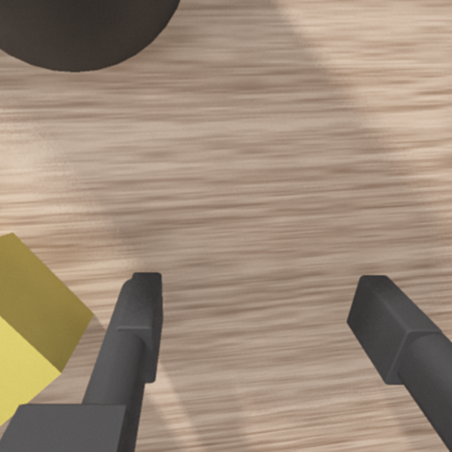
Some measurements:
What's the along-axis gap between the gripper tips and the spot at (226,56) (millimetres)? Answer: Approx. 40 mm.
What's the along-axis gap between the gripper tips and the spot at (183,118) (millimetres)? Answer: Approx. 31 mm.
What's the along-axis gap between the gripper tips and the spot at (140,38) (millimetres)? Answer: Approx. 29 mm.
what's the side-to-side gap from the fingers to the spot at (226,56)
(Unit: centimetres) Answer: 1.2 cm to the left.
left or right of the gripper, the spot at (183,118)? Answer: Left.
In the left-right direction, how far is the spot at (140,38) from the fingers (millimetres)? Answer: 43 mm to the left.
